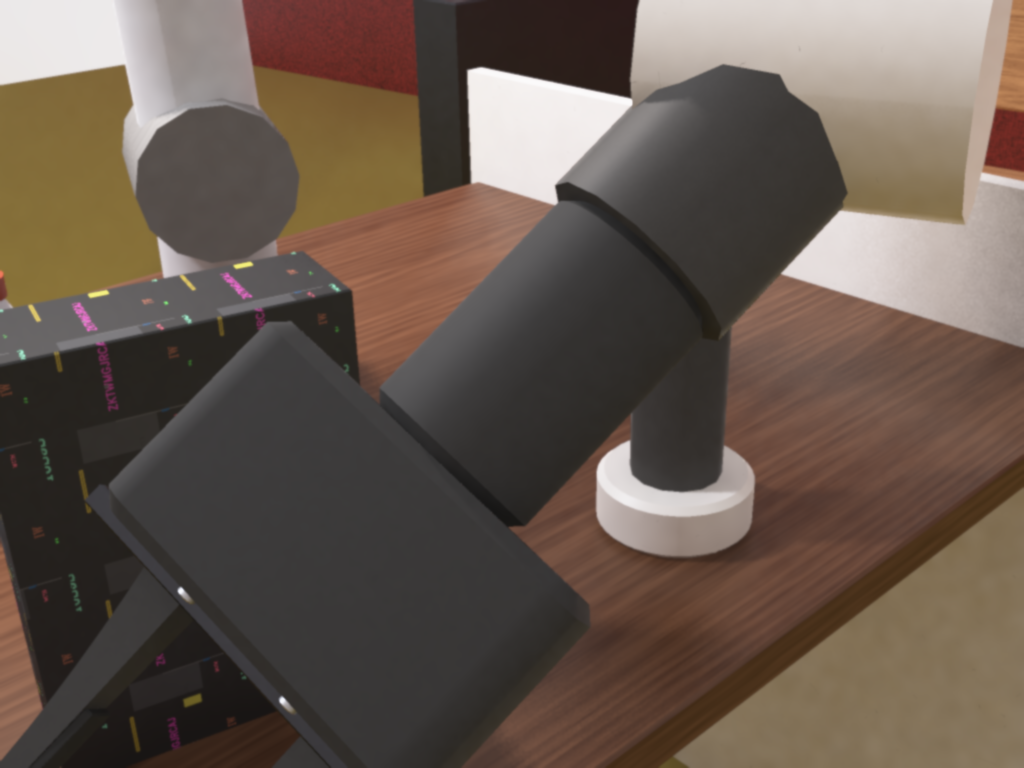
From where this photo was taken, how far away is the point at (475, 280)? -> 1103 mm
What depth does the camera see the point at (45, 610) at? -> 507 mm
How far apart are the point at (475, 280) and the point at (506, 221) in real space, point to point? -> 168 mm
